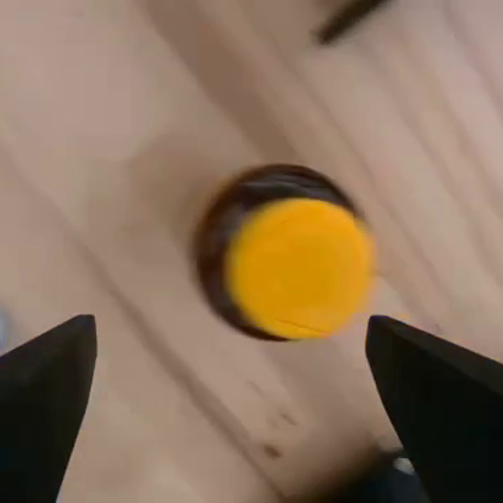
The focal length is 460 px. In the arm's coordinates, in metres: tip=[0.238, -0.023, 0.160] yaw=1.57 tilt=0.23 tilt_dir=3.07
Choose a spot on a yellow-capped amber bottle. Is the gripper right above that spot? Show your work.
Yellow-capped amber bottle: pixel (298, 270)
Where the gripper would land: (205, 248)
Error right in the picture ≈ 0.023 m
Error up in the picture ≈ 0.009 m (measured parallel to the ground, though from here the point appears below the landing spot)
Picture right, in the arm's axes = (cos(yaw), sin(yaw)) = (cos(1.57), sin(1.57)) = (0.001, 1.000)
Picture up, in the arm's axes = (-sin(yaw), cos(yaw)) = (-1.000, 0.001)
Move = error right × picture right + error up × picture up = 0.023 × (0.001, 1.000) + 0.009 × (-1.000, 0.001) = (-0.009, 0.023) m
Goal = tip + move = (0.238, -0.023) + (-0.009, 0.023) = (0.229, 0.000) m
Length of the move = √((-0.009)² + 0.023²) = 0.025 m
Lined up (within 0.02 m)? 0.025 ≥ 0.02, so no
